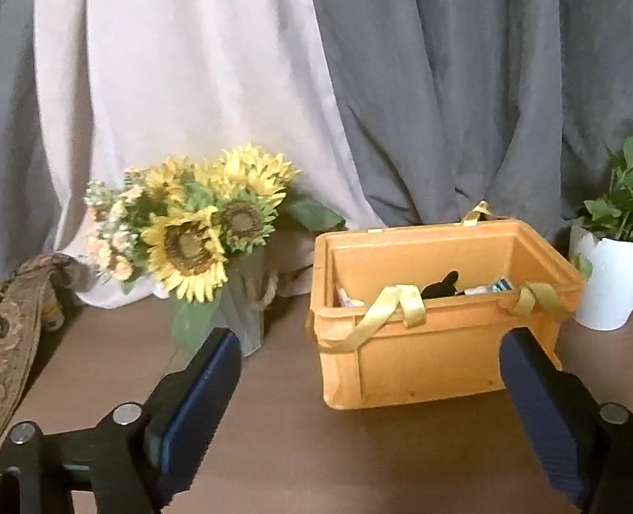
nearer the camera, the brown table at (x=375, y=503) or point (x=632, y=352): the brown table at (x=375, y=503)
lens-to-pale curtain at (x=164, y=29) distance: 47 centimeters
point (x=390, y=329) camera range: 38 centimeters
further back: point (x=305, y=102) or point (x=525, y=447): point (x=305, y=102)
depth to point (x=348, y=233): 54 centimeters
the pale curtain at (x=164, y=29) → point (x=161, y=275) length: 34 centimeters
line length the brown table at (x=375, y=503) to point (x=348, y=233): 34 centimeters
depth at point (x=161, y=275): 39 centimeters
